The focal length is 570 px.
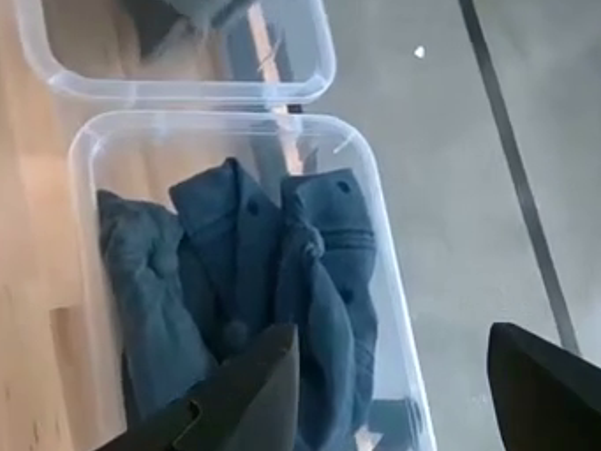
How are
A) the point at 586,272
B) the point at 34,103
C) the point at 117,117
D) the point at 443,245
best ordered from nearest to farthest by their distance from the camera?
the point at 117,117
the point at 34,103
the point at 443,245
the point at 586,272

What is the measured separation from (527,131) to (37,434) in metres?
1.93

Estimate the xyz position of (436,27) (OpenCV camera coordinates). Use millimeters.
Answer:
(461, -669, 1914)

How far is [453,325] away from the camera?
5.319ft

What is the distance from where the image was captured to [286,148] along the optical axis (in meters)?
0.37

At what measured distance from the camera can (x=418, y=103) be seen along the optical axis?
179.2 cm

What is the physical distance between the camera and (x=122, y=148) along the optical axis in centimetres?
32.6

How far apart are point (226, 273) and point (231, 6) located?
17.1 cm

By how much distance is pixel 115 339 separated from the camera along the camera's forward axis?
29.2cm

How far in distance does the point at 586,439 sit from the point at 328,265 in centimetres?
27.4

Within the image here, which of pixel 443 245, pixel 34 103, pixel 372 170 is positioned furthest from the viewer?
pixel 443 245

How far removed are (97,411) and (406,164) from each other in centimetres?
140.8

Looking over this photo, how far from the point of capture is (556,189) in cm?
197.0

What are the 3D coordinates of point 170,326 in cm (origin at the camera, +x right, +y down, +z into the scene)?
(-5.9, 4.6, 26.4)

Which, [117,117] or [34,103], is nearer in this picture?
[117,117]

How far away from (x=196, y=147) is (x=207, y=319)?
10.6 cm

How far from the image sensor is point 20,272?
0.41 metres

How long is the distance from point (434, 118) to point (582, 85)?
825mm

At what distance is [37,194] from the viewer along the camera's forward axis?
0.43 meters

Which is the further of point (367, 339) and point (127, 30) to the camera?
point (127, 30)

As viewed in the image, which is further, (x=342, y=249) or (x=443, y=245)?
(x=443, y=245)

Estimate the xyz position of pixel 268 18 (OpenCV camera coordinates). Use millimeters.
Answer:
(-23, -161, 453)

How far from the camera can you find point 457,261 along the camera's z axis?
1691mm
